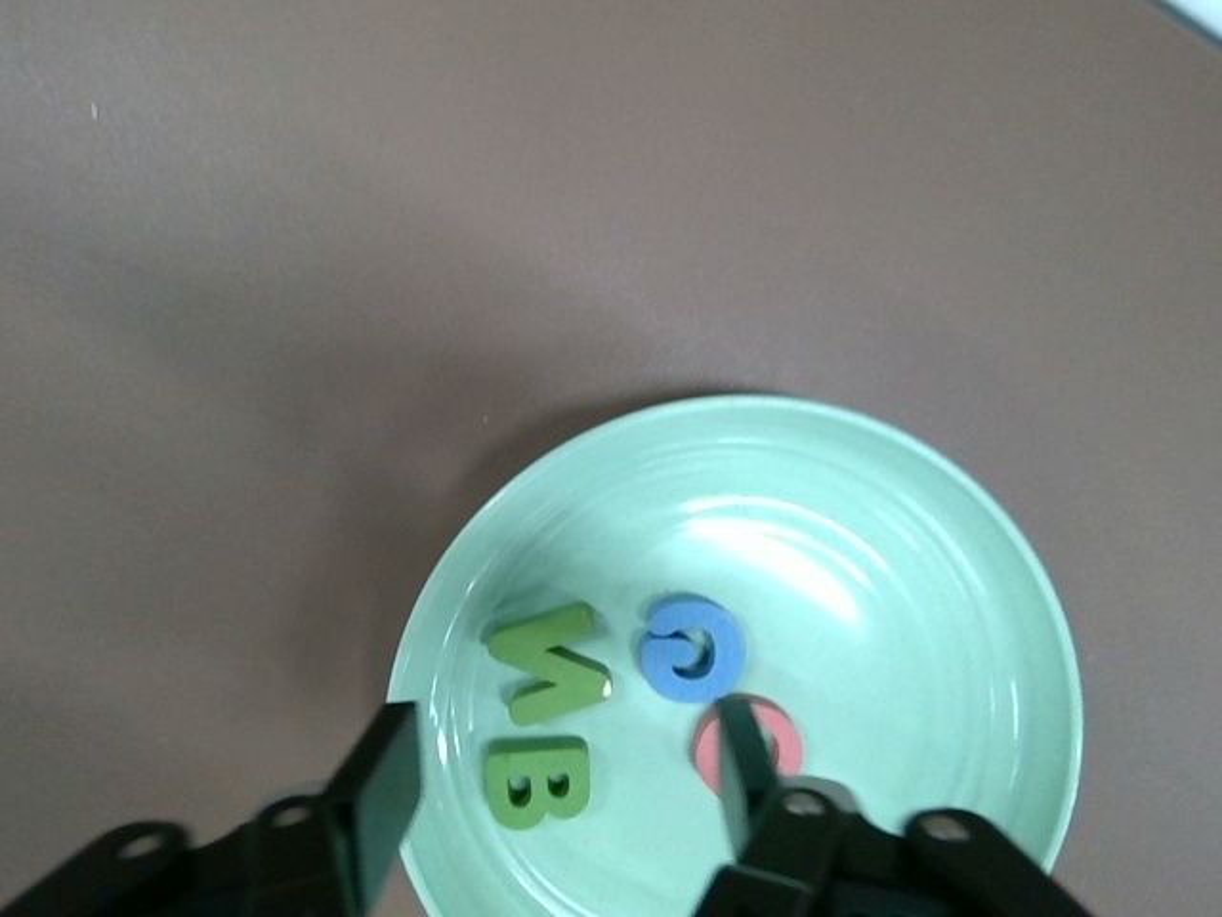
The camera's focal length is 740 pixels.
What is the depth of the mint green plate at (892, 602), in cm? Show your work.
Actual span ≈ 18.6 cm
Edges: (390, 696), (1060, 608)
Apparent span = √((1060 − 390)² + (696 − 608)²) = 676 px
Distance from the camera = focal length × actual span / apparent span = 740 × 18.6 / 676 = 20.4 cm
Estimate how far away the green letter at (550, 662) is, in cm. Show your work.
Actual span ≈ 3.0 cm
Edges: (536, 617), (566, 712)
Apparent span = √((566 − 536)² + (712 − 617)²) = 100 px
Distance from the camera = focal length × actual span / apparent span = 740 × 3.0 / 100 = 22.2 cm
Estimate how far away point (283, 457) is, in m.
0.216
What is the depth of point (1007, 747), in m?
0.215
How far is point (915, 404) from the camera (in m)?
0.223
